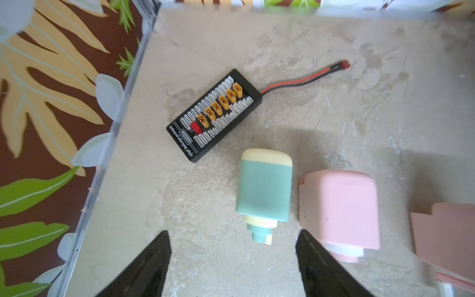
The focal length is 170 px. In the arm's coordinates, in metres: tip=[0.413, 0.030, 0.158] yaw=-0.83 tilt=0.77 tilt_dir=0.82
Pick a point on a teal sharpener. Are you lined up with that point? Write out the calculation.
Teal sharpener: at (263, 202)
Going straight down, the gripper lands at: (242, 223)
Gap right in the image ≈ 0.020 m
Gap up in the image ≈ 0.018 m
Image right, in the arm's axes = (cos(yaw), sin(yaw)) = (cos(-0.83), sin(-0.83)) = (0.675, -0.738)
Image up, in the arm's axes = (-sin(yaw), cos(yaw)) = (0.738, 0.675)
Move = gap right · image right + gap up · image up = 0.020 · (0.675, -0.738) + 0.018 · (0.738, 0.675) = (0.027, -0.003) m
New position = tip + move = (0.413, 0.030) + (0.027, -0.003) = (0.440, 0.027) m
Distance to move = √(0.027² + (-0.003)²) = 0.027 m
Lined up (within 0.02 m)? 0.027 ≥ 0.02, so no
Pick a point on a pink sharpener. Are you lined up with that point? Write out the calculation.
Pink sharpener: at (337, 194)
Going straight down, the gripper lands at: (242, 223)
Gap right in the image ≈ 0.090 m
Gap up in the image ≈ 0.024 m
Image right, in the arm's axes = (cos(yaw), sin(yaw)) = (cos(-0.83), sin(-0.83)) = (0.675, -0.738)
Image up, in the arm's axes = (-sin(yaw), cos(yaw)) = (0.738, 0.675)
Move = gap right · image right + gap up · image up = 0.090 · (0.675, -0.738) + 0.024 · (0.738, 0.675) = (0.078, -0.050) m
New position = tip + move = (0.413, 0.030) + (0.078, -0.050) = (0.491, -0.020) m
Distance to move = √(0.078² + (-0.050)²) = 0.093 m
Lined up (within 0.02 m)? 0.093 ≥ 0.02, so no
